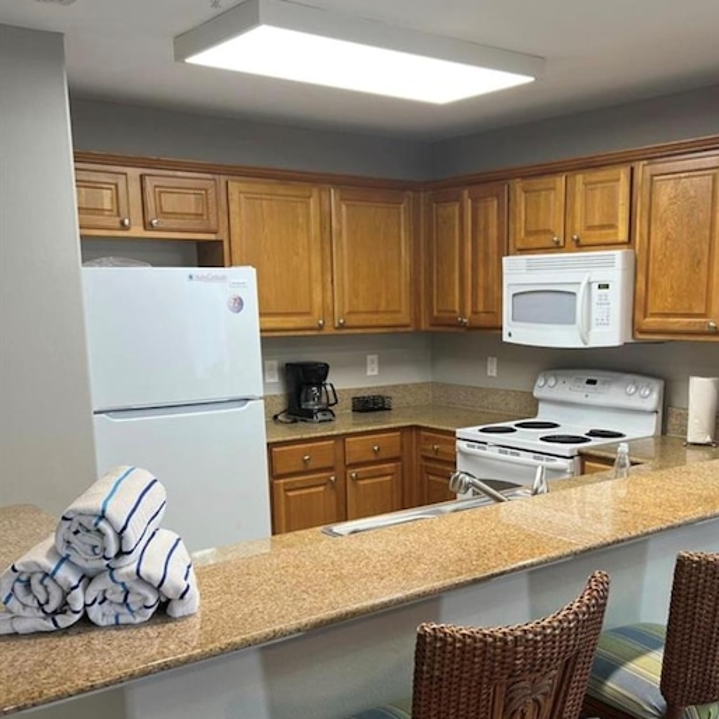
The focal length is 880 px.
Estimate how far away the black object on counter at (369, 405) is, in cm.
516.8
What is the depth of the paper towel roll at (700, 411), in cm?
395.3
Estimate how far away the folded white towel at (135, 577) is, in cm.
140.8
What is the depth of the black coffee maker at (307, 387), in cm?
485.4
